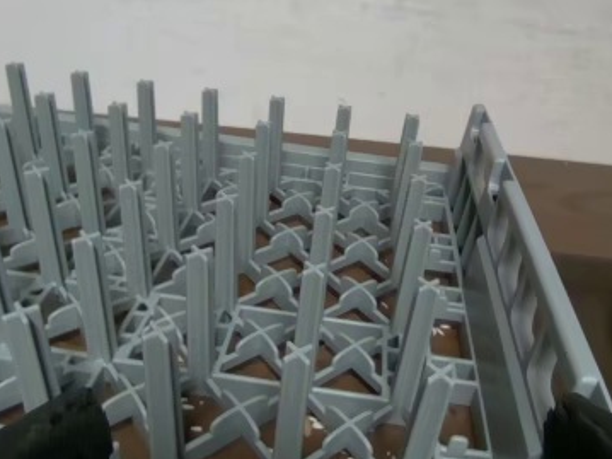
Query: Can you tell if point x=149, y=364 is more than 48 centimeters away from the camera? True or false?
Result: False.
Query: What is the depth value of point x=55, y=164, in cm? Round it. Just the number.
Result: 46
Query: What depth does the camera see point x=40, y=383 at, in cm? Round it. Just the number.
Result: 23
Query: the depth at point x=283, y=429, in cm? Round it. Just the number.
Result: 23
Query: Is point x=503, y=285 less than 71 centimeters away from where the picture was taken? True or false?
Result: True.
